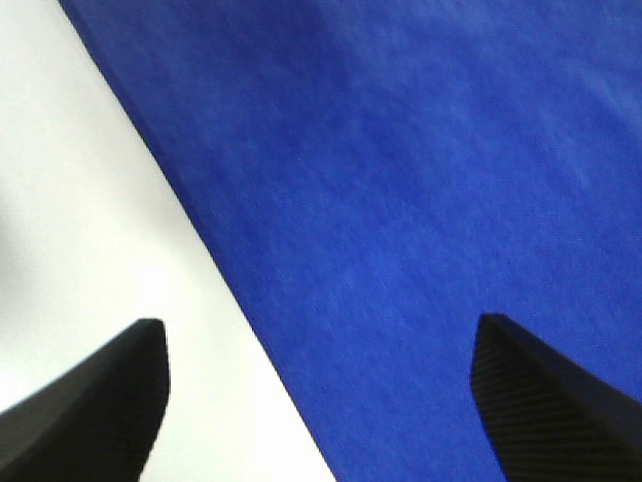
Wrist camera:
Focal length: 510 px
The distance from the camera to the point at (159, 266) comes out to 0.260m.
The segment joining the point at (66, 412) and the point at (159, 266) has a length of 0.187m.
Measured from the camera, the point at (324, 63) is 0.253m away.
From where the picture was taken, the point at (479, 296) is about 0.287m away.
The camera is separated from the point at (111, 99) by 0.240m.
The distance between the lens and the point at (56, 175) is 0.243m.
